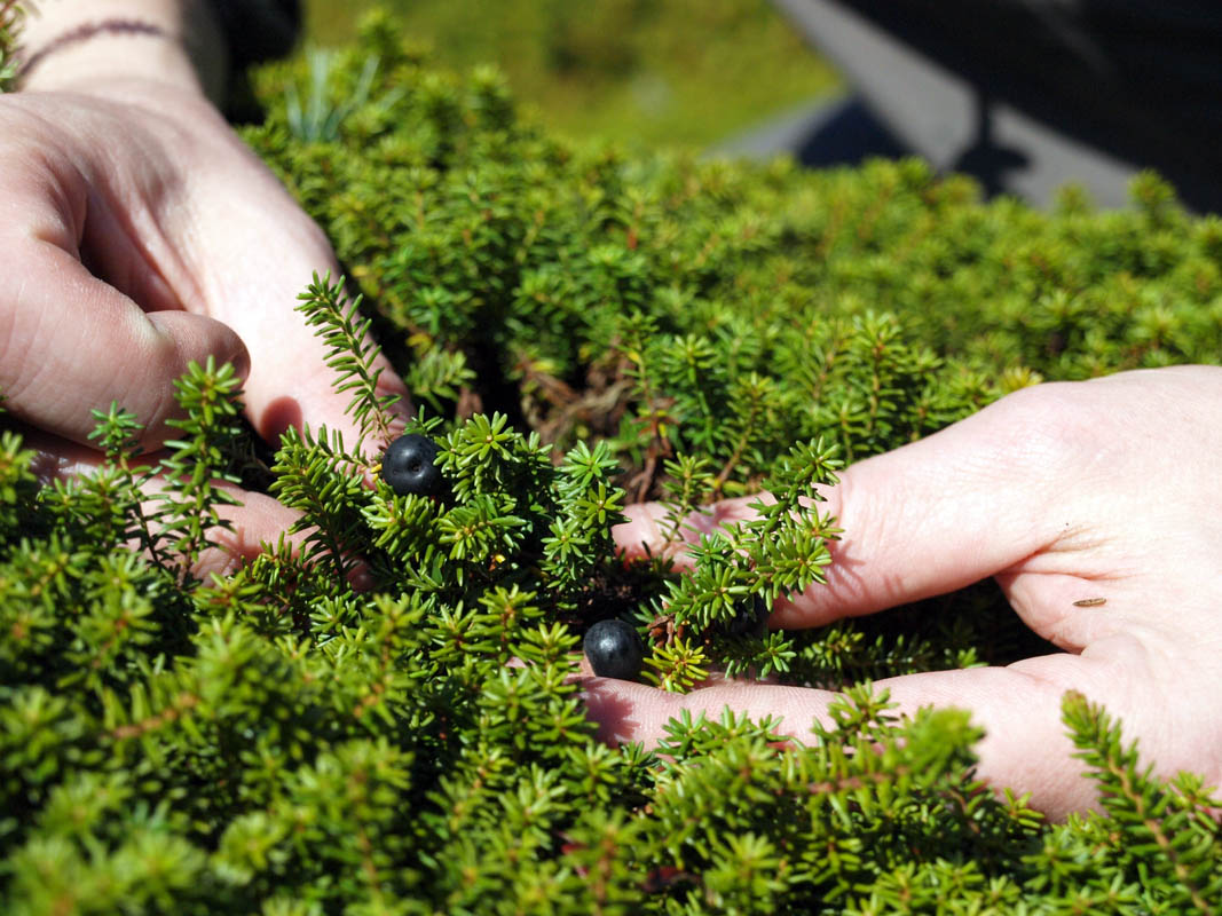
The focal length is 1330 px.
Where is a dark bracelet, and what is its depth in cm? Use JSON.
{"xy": [87, 36], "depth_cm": 41.2}
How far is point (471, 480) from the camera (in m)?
0.299
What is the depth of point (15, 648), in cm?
25.3
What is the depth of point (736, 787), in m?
0.260
